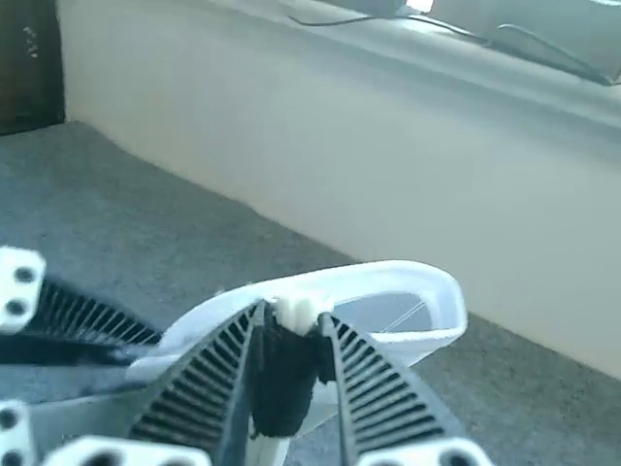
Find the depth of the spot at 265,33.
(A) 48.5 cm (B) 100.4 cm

A

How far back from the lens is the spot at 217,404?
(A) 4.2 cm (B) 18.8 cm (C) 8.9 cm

C

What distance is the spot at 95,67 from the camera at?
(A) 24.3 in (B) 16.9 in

A

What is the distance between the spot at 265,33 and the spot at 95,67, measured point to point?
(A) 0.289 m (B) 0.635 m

A

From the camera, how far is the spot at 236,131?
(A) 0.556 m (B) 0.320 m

A

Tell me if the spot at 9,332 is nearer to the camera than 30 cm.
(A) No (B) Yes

B

